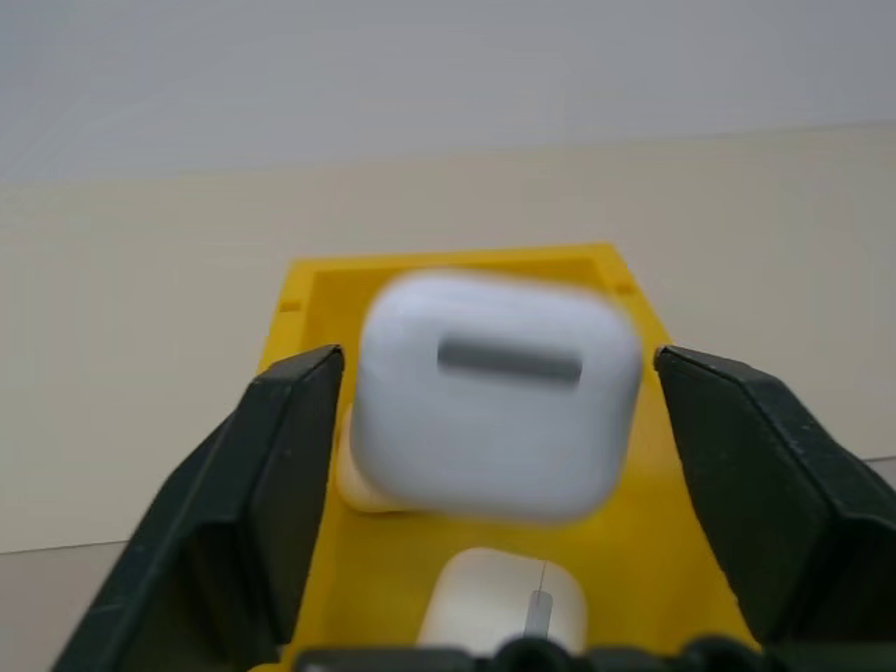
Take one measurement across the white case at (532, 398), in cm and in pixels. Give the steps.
Actual size ≈ 4.8 cm
Opposite edges: (355, 384), (636, 407)
Size in pixels = √((636 − 355)² + (407 − 384)²) = 282 px
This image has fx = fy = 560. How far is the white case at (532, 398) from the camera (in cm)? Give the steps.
Distance = focal length × actual size / size in pixels = 560 × 4.8 / 282 = 9.5 cm
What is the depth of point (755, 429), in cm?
7.0
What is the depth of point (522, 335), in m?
0.09
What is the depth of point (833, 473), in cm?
6.2
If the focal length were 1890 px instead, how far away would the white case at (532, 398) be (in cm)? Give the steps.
Distance = focal length × actual size / size in pixels = 1890 × 4.8 / 282 = 32.2 cm
